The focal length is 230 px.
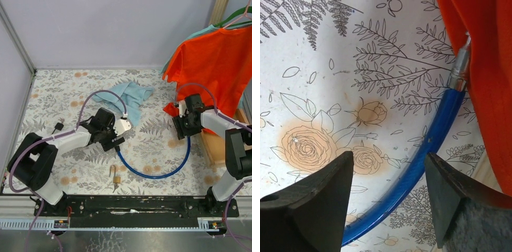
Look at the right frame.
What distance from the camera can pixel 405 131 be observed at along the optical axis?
156mm

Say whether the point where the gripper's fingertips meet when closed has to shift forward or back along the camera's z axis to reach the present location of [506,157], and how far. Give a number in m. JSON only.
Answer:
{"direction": "back", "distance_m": 0.039}

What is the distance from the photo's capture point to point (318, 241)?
78 mm

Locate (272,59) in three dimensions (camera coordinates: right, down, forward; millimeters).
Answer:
(-68, -40, 136)

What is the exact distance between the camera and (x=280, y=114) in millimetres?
154

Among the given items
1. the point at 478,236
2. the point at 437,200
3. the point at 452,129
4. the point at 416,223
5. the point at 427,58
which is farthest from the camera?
the point at 416,223

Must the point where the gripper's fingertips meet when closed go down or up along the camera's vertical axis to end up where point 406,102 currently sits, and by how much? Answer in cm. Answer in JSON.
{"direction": "up", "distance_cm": 3.5}

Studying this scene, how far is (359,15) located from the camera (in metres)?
0.123

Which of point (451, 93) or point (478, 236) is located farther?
point (451, 93)

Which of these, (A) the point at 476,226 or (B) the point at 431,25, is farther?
(B) the point at 431,25

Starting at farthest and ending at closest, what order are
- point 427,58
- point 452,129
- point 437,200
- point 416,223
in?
point 416,223, point 452,129, point 427,58, point 437,200

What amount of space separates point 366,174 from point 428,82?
85 millimetres

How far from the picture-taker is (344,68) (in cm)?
13.7

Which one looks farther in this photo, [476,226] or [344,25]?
[344,25]

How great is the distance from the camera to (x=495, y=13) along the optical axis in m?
0.105

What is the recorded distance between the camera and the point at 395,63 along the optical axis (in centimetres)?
13.4

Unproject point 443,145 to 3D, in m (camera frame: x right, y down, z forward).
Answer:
(0.041, 0.014, 0.160)

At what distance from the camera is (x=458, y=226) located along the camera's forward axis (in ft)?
0.251

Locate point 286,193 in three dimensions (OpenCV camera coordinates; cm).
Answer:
(-3.5, 2.4, 8.0)

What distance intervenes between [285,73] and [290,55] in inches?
0.48

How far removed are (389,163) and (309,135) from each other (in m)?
0.061

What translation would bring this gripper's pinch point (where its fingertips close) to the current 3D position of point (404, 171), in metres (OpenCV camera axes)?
(0.012, 0.015, 0.023)

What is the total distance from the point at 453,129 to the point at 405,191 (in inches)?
2.40

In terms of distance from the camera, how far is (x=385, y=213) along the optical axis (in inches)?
7.40

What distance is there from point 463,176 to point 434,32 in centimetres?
7.8

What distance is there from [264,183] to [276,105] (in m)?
0.074

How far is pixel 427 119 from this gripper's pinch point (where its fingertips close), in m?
0.035
